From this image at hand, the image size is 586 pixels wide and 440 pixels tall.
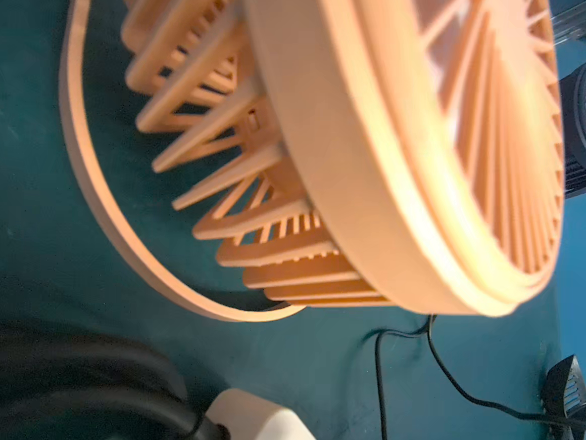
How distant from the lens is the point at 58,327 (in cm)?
9.0

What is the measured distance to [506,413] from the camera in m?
0.368

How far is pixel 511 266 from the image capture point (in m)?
0.072

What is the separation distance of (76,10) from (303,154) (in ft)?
0.317

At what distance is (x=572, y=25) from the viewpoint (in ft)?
2.035

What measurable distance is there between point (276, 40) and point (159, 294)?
0.299 ft

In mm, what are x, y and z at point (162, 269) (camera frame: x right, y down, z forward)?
(-42, 15, 104)

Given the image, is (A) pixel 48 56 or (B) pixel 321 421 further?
(B) pixel 321 421

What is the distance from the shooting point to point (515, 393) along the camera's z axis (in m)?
0.395

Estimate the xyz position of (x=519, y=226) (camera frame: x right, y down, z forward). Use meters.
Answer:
(0.050, 0.002, 0.082)

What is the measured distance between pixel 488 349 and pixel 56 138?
0.386 meters

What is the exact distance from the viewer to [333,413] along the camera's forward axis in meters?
0.170

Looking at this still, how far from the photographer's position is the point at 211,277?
0.130 m

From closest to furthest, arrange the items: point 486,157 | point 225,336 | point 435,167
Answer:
point 435,167
point 486,157
point 225,336

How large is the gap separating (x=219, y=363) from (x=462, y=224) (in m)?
0.104

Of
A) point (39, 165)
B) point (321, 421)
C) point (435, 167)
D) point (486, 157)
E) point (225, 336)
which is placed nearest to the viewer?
point (435, 167)

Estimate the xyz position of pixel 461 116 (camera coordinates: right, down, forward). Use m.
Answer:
(0.031, -0.017, 0.070)

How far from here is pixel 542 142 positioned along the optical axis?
103mm

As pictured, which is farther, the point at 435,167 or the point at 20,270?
the point at 20,270

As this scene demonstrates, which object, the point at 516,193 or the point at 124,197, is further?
the point at 124,197

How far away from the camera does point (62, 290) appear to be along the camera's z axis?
92 millimetres

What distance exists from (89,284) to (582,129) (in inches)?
18.95

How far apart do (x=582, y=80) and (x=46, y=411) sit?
52.7cm
